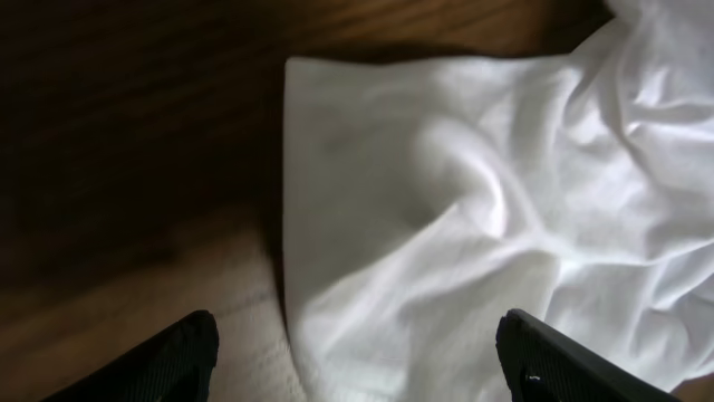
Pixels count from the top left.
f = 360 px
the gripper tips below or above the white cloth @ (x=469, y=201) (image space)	below
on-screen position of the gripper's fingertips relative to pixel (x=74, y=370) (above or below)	above
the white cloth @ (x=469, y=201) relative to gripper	0.040 m right / 0.014 m up / 0.047 m forward
